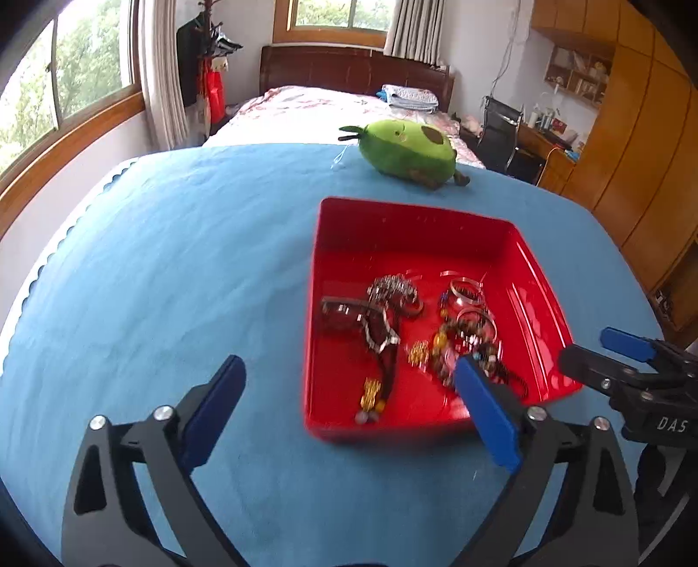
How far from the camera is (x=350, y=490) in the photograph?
0.535ft

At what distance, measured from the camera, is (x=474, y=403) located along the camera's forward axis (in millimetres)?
90

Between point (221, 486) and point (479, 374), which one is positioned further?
point (221, 486)

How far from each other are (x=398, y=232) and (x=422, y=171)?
0.595ft

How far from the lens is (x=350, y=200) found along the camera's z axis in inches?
10.90

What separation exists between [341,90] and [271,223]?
2363mm

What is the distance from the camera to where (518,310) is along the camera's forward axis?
284 mm

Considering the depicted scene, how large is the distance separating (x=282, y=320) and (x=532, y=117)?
294.3 centimetres

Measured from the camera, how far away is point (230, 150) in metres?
0.492

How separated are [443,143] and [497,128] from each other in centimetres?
195.7

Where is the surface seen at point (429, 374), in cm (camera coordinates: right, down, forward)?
(7.4, 8.2, 23.4)

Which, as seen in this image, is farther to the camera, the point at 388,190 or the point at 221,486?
the point at 388,190

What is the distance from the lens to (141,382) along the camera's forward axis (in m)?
0.186

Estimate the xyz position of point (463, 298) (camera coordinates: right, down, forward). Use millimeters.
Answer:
(132, 13, 290)

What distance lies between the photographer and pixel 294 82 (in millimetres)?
1886

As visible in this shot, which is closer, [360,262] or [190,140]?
[360,262]

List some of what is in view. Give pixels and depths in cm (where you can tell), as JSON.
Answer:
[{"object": "chair", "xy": [501, 127], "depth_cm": 161.5}, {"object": "red tray", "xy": [545, 300], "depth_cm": 23.8}, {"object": "silver chain", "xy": [392, 286]}, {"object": "bed", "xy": [331, 104], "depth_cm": 172.4}, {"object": "green avocado plush", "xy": [410, 145], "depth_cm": 39.3}, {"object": "blue table", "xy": [174, 261], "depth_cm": 28.2}]

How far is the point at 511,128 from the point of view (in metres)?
1.496
